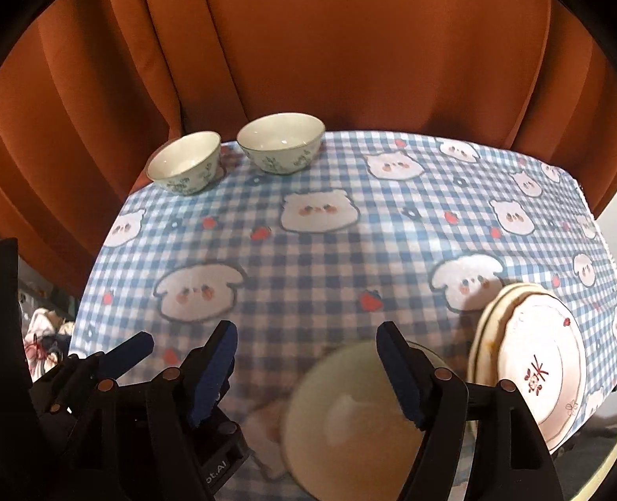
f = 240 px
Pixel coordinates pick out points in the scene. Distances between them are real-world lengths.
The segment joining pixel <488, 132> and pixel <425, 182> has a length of 27 centimetres.
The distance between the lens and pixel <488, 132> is 38 centimetres.
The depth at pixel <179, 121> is 34 centimetres.
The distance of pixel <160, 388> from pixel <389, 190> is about 35 centimetres.
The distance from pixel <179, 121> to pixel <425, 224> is 43 centimetres.
